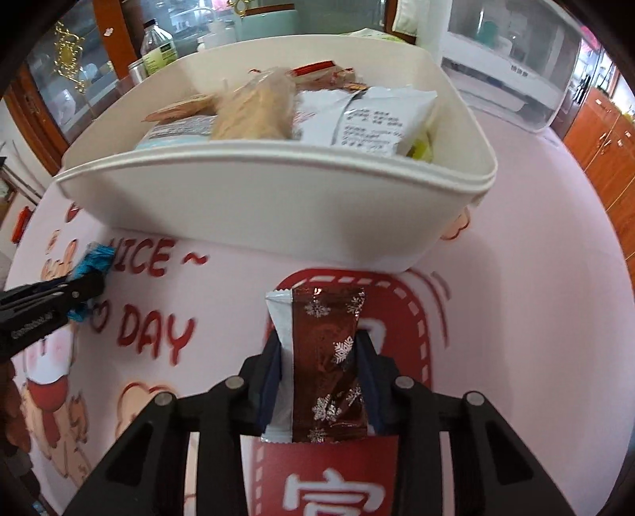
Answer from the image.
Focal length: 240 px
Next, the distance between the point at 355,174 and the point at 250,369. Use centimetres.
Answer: I get 7.8 cm.
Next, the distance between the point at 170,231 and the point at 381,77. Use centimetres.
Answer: I get 27.0 cm.
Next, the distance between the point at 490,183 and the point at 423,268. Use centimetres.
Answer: I get 8.8 cm.
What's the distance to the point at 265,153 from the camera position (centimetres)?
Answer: 7.1 cm, roughly.
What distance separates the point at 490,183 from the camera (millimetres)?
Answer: Looks like 64 mm.
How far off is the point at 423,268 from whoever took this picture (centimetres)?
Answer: 14.7 cm from the camera.
